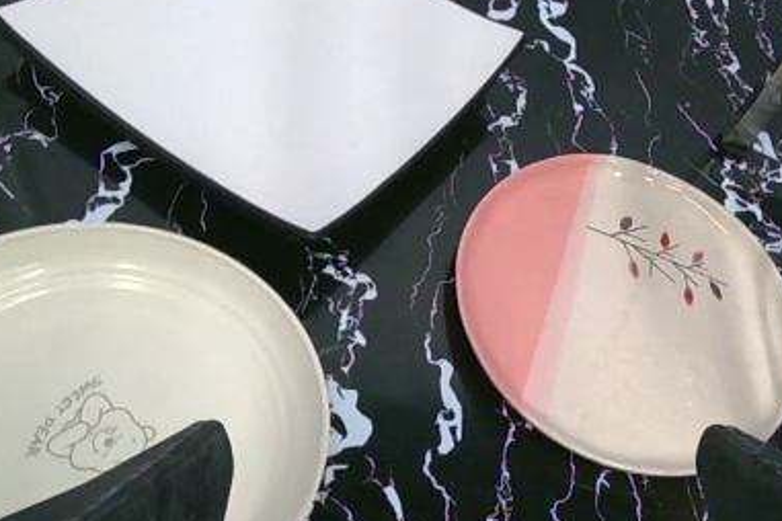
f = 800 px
1. Give me the width of the white plate at 631,318, please.
207 mm.
